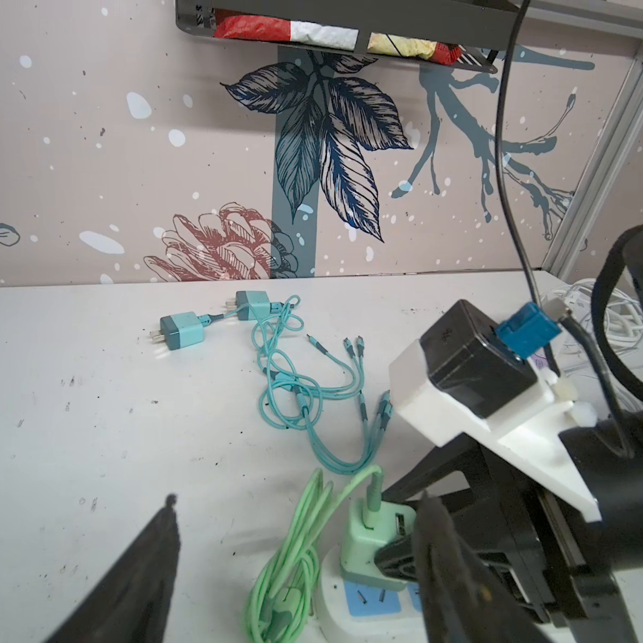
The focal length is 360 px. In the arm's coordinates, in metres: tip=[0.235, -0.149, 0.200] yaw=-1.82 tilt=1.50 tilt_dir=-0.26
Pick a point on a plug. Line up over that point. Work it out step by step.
Plug: pixel (182, 327)
Where the gripper would land: below the picture
Error right in the picture ~ -0.117 m
Error up in the picture ~ 0.326 m
Picture right, in the arm's axes = (cos(yaw), sin(yaw)) = (cos(-1.82), sin(-1.82)) = (-0.247, -0.969)
Picture up, in the arm's axes = (-sin(yaw), cos(yaw)) = (0.969, -0.247)
Move = error right * picture right + error up * picture up = -0.117 * (-0.247, -0.969) + 0.326 * (0.969, -0.247) = (0.345, 0.033) m
Target = tip + move = (0.235, -0.149) + (0.345, 0.033) = (0.580, -0.116) m
Length of the move = sqrt(0.345**2 + 0.033**2) = 0.347 m
Lined up already (within 0.02 m)? 0.347 >= 0.02, so no
